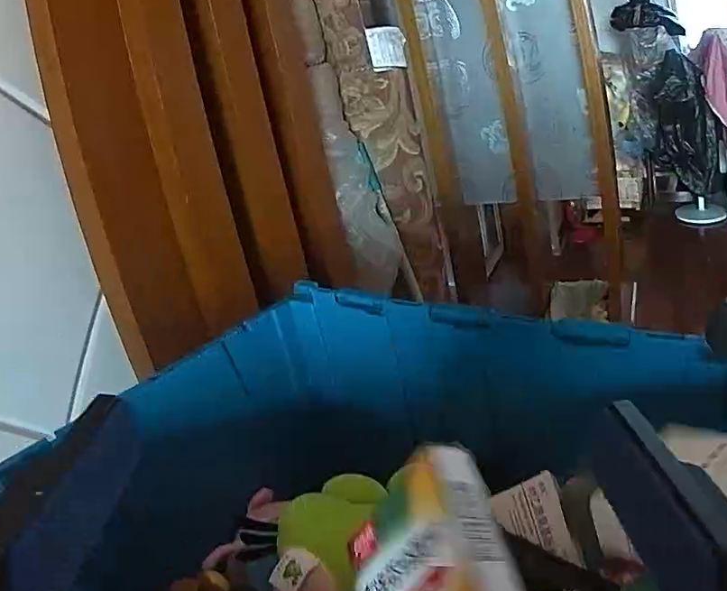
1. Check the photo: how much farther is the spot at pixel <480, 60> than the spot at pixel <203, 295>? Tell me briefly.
My estimate is 47.3 centimetres.
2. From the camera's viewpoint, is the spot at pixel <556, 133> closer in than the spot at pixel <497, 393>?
No.
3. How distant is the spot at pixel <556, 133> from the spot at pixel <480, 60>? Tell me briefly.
The distance is about 26.7 centimetres.
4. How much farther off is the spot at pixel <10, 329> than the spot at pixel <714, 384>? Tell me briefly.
It's 30.8 centimetres deeper.
